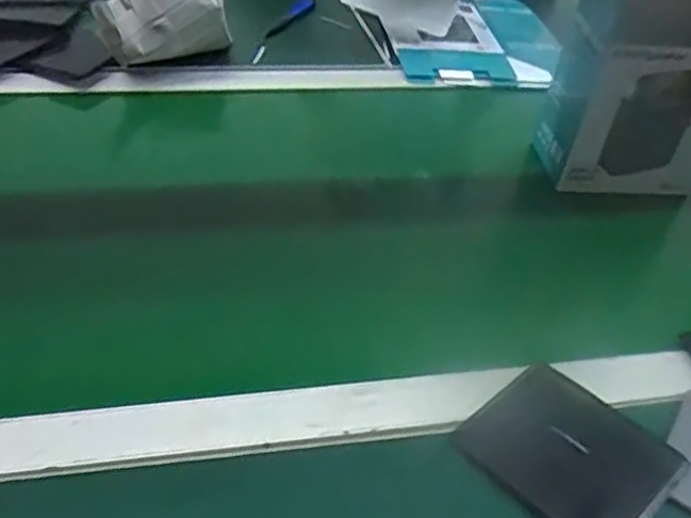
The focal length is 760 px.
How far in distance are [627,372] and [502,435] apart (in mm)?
122

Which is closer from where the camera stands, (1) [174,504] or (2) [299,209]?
(1) [174,504]

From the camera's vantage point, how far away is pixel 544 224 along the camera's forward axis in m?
0.757

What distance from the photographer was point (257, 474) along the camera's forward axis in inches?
17.63

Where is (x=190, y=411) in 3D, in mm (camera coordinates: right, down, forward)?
(-97, 95, 467)

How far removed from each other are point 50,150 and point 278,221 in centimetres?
32.2

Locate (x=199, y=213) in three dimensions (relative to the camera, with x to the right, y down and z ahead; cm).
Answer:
(-12.3, -3.8, 63.3)

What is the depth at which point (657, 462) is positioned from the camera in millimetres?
473

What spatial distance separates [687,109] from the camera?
677 mm

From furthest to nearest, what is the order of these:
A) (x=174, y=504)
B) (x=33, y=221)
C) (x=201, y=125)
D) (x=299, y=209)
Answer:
(x=201, y=125) > (x=299, y=209) > (x=33, y=221) > (x=174, y=504)

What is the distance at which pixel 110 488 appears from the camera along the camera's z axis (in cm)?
42.5

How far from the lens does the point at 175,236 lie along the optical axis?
62.6 centimetres

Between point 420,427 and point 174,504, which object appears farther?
point 420,427

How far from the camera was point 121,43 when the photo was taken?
740mm

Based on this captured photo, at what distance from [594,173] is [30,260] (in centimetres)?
50.1

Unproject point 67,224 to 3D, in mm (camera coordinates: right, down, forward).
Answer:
(-222, -27, 596)

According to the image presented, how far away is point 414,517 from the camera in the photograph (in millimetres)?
438

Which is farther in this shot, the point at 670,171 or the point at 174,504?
the point at 670,171

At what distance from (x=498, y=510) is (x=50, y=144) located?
604 mm

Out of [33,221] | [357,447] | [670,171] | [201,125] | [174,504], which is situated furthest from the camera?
[201,125]

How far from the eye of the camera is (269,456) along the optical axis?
45.9cm

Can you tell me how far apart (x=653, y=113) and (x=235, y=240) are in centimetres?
38.1

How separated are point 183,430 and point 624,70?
466mm
